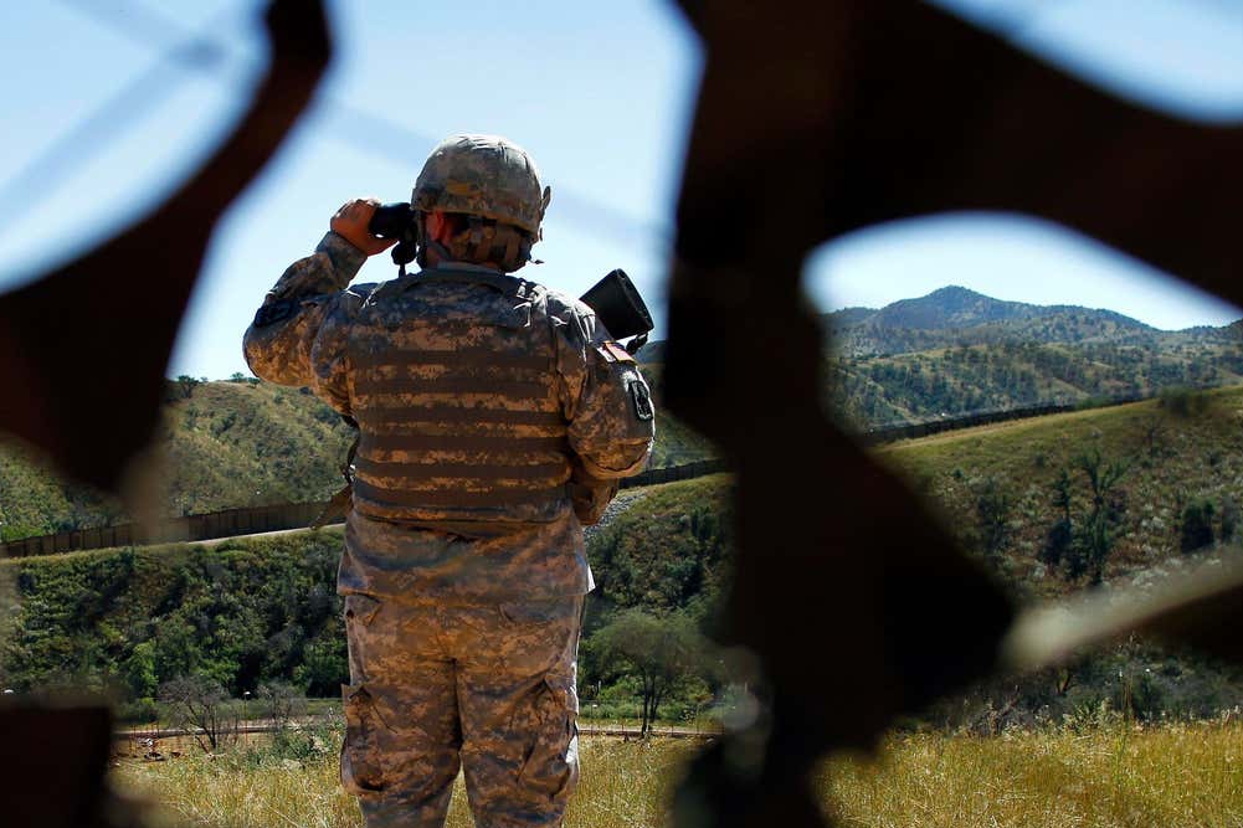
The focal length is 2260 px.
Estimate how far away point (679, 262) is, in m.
2.215
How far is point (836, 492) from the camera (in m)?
2.213
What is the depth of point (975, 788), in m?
6.495
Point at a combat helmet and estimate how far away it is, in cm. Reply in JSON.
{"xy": [483, 181], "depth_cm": 442.8}
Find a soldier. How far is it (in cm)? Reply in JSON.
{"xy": [457, 549], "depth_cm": 461.1}
